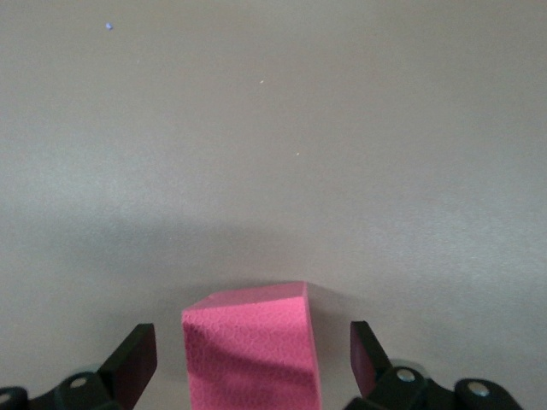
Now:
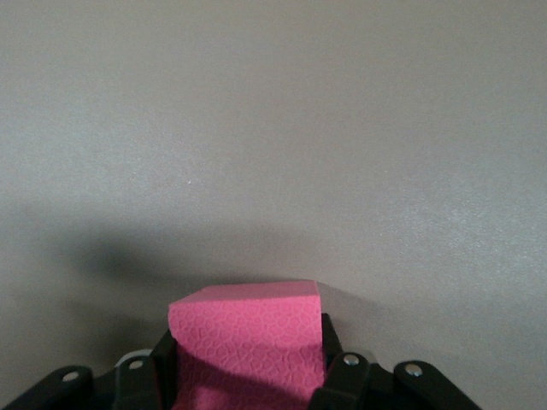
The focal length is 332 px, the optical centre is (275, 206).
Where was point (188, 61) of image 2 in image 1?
[204, 234]
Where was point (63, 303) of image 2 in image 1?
out of view
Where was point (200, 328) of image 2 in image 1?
moved
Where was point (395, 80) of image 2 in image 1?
[394, 254]
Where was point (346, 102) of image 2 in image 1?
[351, 275]
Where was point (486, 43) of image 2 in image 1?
[471, 221]
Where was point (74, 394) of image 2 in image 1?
on the gripper
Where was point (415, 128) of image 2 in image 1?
[414, 299]
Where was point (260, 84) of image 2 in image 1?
[272, 256]
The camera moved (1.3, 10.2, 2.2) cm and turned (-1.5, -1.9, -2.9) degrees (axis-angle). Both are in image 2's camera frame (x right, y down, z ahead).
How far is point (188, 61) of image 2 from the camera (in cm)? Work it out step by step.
Match in image 1: (204, 234)
Lens distortion: small
Corrected for the turn = (204, 234) rotated by (1.5, 1.9, 2.9) degrees = (214, 222)
Shift in y = 222 − 61 = 161 px
Pixels from centre = 222 − 206 = 16 px
Depth = (focal length × move down − pixels from centre × move ahead) / shift = (332 × 10.2 − 16 × 2.2) / 161 = (3386.4 − 35.2) / 161 = 3351.2 / 161 = 20.8 cm
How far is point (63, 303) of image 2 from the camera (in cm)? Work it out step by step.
Match in image 1: out of view, so can't triangulate
Depth ≈ 20.2 cm
